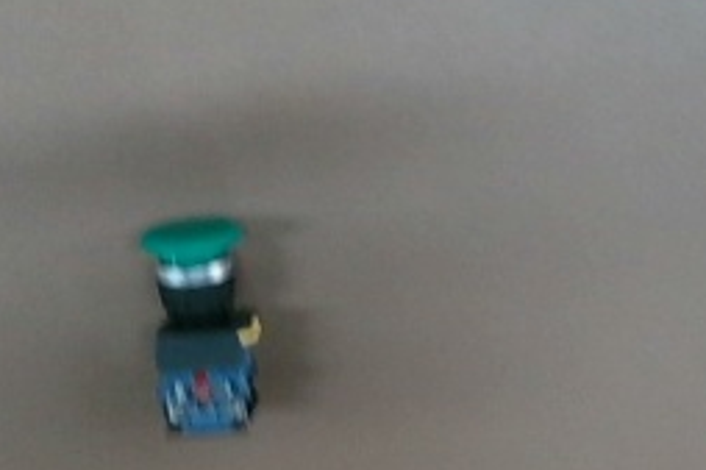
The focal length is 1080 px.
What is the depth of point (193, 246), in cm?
40.2
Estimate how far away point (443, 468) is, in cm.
43.2
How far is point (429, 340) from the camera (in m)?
0.421
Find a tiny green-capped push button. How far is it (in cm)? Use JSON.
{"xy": [190, 243], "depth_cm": 40.4}
